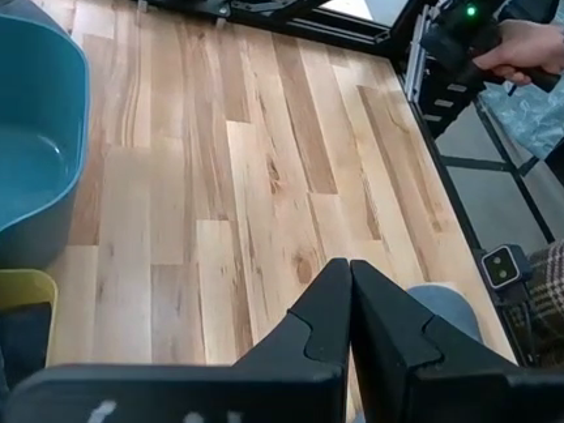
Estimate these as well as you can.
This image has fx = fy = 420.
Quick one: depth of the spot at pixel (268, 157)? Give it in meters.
That's 0.524 meters.

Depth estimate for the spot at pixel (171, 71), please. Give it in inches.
Roughly 21.5 inches from the viewpoint.

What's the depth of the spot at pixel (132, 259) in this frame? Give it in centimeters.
It's 39.9 centimeters away.

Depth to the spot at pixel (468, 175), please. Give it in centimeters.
I'd estimate 217.7 centimeters.

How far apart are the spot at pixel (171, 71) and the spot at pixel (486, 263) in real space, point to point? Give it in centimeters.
Straight line: 47.4 centimeters.

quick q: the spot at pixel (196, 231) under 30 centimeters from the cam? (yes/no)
no

